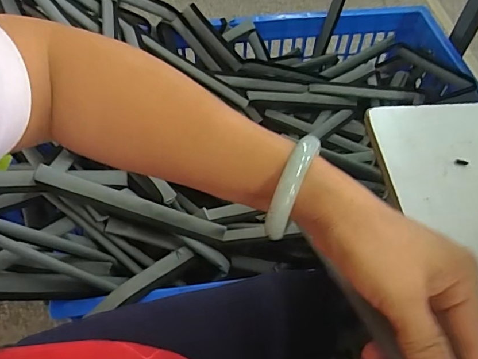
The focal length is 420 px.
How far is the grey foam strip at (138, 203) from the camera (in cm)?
63.0
